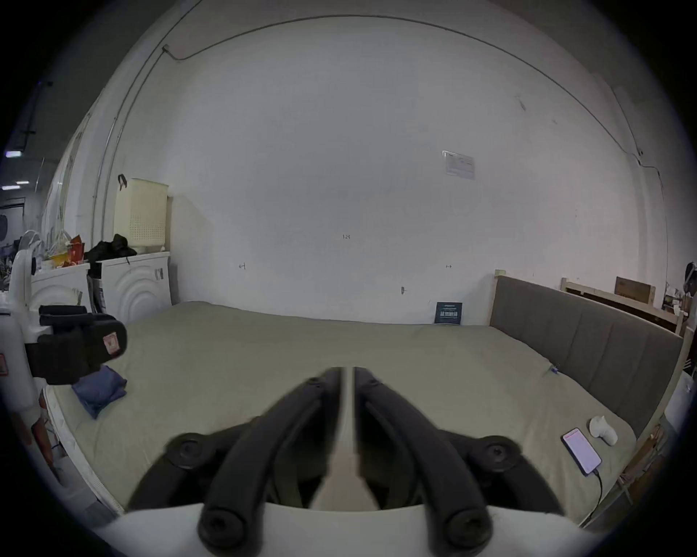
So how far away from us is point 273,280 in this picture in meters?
Roughly 1.165m.
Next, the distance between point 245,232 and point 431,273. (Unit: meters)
Roughly 1.133m.
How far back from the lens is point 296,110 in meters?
Roughly 1.004m.
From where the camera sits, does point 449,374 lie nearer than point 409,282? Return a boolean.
True
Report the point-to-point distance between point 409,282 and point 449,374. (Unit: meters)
Roughly 0.617m.
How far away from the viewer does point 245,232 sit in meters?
Roughly 1.134m.
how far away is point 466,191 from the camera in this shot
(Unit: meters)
Roughly 1.044m.
